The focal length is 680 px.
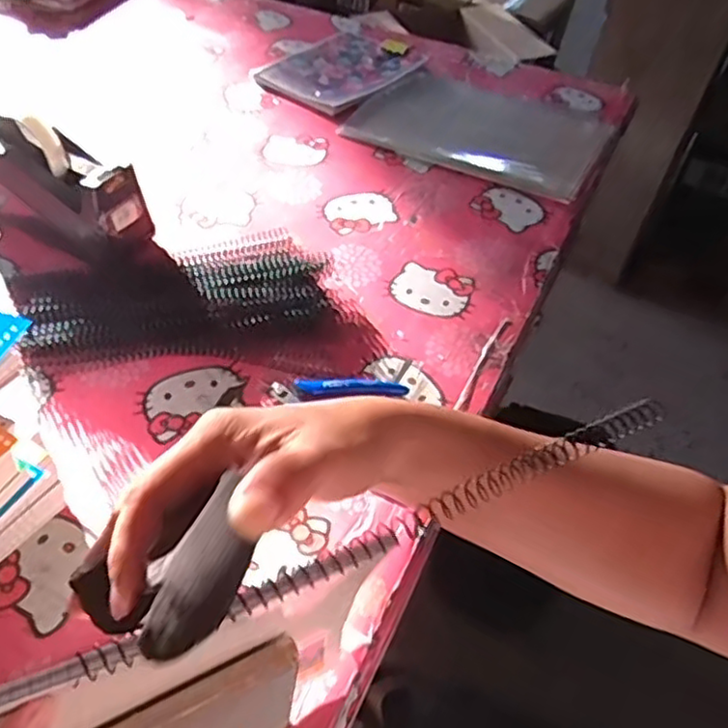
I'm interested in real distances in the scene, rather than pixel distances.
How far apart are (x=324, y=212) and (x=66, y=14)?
66.2 cm

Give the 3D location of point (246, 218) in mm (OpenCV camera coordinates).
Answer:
(-129, -159, 734)

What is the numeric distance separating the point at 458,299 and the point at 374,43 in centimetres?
56.8

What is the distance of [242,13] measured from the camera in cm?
113.1

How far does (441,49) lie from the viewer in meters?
1.057

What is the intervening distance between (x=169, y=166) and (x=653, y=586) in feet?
2.276

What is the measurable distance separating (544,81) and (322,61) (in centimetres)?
32.5

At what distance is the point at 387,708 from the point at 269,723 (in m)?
0.849

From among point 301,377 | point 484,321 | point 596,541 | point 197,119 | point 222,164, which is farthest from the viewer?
point 197,119

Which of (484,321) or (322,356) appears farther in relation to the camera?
(484,321)

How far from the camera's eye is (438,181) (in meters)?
0.814

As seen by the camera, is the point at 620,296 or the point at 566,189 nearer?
the point at 566,189

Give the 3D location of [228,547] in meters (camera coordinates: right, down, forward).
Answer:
(-0.041, 0.055, 0.200)

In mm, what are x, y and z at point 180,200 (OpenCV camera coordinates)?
(-209, -186, 758)

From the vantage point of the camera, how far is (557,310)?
1838 mm

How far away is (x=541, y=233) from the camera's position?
2.510ft

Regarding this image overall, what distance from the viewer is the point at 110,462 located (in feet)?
1.680

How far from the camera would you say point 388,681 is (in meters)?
1.158

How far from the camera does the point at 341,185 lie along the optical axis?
803 millimetres

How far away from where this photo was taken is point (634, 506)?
1.100 ft

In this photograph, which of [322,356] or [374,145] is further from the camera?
[374,145]

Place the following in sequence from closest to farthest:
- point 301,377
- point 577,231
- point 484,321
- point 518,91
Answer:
1. point 301,377
2. point 484,321
3. point 518,91
4. point 577,231

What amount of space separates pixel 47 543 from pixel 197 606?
0.333 m
